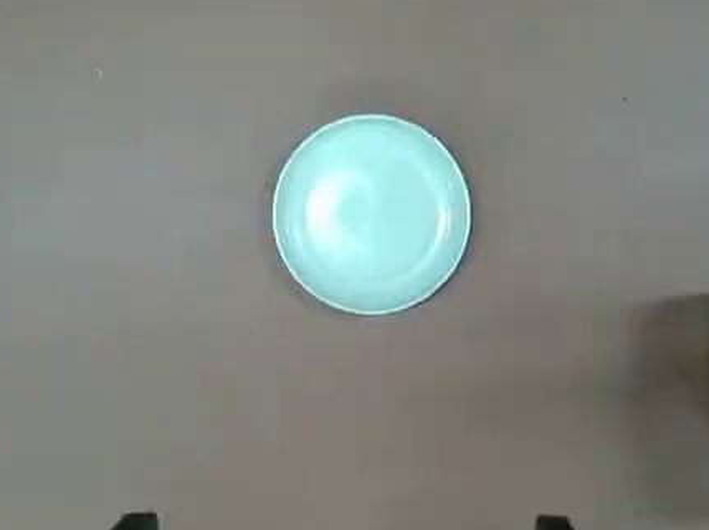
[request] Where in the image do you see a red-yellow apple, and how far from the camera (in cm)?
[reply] I don't see any red-yellow apple in this image.
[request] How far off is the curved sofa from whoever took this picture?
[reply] I don't see the curved sofa anywhere in the frame.
[request] Does the spot at column 637, row 15 sit beyond the 40 centimeters mark from the camera? (yes/no)
[reply] yes
[request] Does this frame include the plate? (yes/no)
[reply] yes
